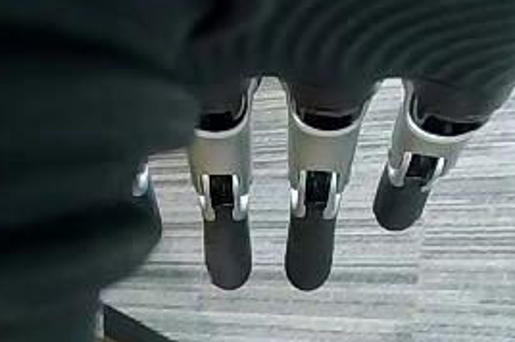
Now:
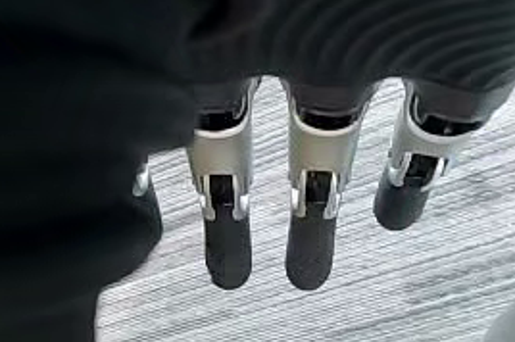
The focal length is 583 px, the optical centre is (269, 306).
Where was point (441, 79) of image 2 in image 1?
on the gripper
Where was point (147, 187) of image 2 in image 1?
on the gripper
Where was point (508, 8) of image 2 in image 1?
on the gripper
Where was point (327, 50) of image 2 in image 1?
on the gripper
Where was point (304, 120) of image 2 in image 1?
on the gripper
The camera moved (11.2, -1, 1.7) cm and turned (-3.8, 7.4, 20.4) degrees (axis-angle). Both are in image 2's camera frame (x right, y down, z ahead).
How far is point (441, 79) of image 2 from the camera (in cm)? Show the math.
Match in image 1: it moves with the camera, so can't triangulate
Depth ≈ 8.7 cm
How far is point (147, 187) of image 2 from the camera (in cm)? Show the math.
Match in image 1: it moves with the camera, so can't triangulate
Depth ≈ 6.2 cm
